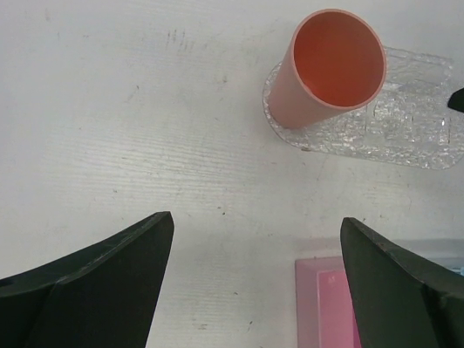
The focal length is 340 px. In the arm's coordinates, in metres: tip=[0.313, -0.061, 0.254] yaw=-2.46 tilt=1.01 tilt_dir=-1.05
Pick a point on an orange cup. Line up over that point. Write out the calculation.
Orange cup: pixel (331, 74)
Where the gripper would land: (209, 219)
Error right in the image ≈ 0.119 m
Error up in the image ≈ 0.156 m
Image right, in the arm's axes = (cos(yaw), sin(yaw)) = (cos(-2.46), sin(-2.46)) = (-0.777, -0.630)
Image up, in the arm's axes = (-sin(yaw), cos(yaw)) = (0.630, -0.777)
Move = error right × image right + error up × image up = 0.119 × (-0.777, -0.630) + 0.156 × (0.630, -0.777) = (0.006, -0.196) m
Goal = tip + move = (0.313, -0.061) + (0.006, -0.196) = (0.319, -0.257) m
Length of the move = √(0.006² + (-0.196)²) = 0.196 m
Lined up to begin with (within 0.02 m)? 0.196 ≥ 0.02, so no
